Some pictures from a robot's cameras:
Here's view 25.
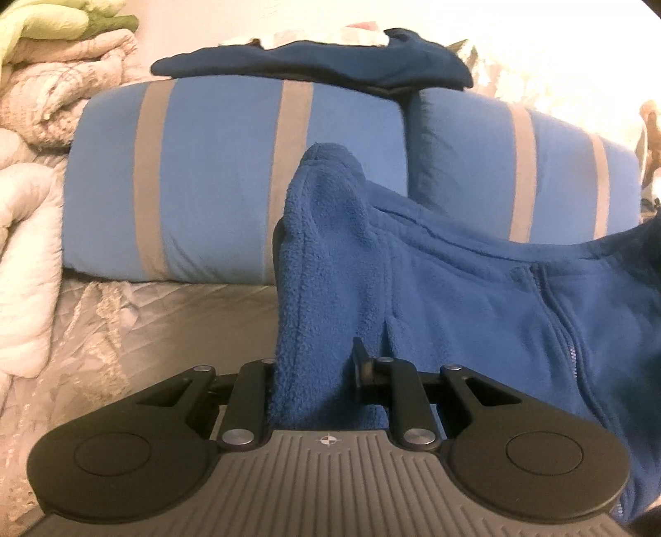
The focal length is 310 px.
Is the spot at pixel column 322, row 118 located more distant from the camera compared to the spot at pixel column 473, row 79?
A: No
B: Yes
A: No
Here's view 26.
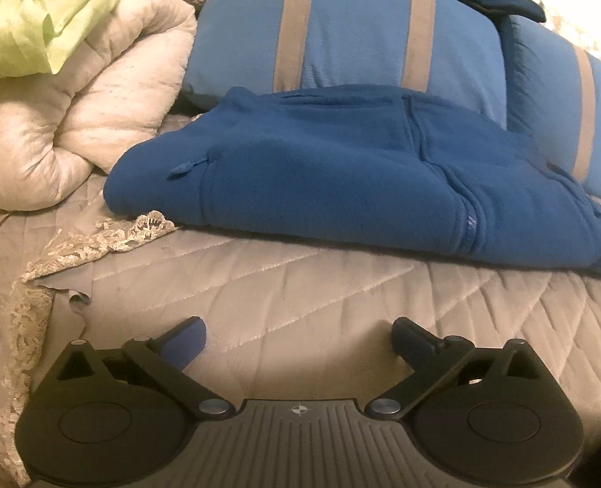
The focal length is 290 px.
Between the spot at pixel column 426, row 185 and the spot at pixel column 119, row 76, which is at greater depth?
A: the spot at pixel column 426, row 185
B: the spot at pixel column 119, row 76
B: the spot at pixel column 119, row 76
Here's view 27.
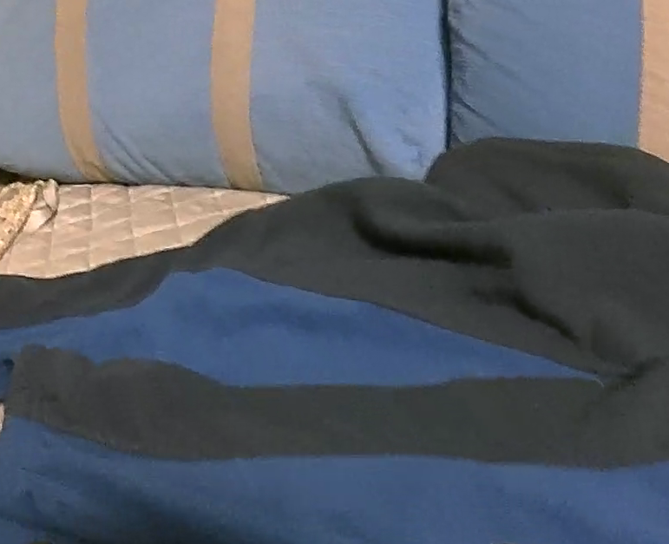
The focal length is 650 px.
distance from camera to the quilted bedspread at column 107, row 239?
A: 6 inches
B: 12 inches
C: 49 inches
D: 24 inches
D: 24 inches
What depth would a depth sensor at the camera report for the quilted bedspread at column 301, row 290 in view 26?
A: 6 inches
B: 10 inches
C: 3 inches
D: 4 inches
A: 6 inches
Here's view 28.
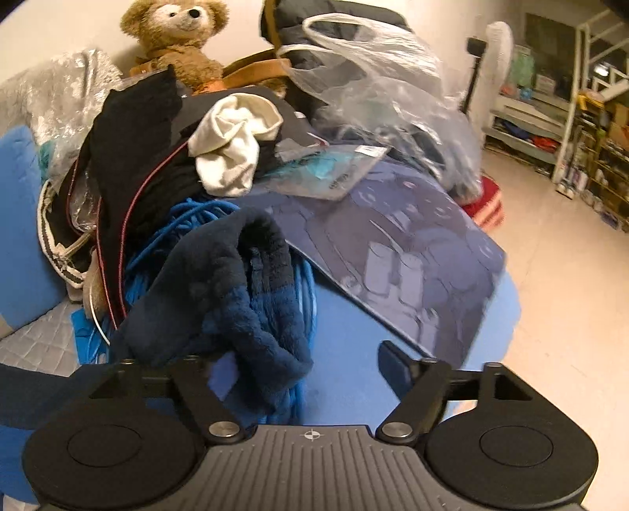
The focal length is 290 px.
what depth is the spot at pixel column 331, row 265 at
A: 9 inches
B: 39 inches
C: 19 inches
A: 9 inches
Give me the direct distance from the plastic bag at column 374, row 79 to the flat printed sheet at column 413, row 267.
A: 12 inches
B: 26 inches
A: 12 inches
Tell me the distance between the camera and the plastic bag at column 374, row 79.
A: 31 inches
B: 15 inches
B: 15 inches
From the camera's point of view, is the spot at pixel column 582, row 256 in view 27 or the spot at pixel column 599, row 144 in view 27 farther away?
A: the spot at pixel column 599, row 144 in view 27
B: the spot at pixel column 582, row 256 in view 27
A: the spot at pixel column 599, row 144 in view 27
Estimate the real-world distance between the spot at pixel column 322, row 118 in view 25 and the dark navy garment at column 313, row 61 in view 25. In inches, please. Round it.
4 inches
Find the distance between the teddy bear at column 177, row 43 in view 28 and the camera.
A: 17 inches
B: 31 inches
A: 17 inches
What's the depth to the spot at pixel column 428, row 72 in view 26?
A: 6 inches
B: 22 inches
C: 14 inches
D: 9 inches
C: 14 inches
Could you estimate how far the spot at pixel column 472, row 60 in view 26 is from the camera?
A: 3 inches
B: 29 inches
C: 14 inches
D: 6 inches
C: 14 inches
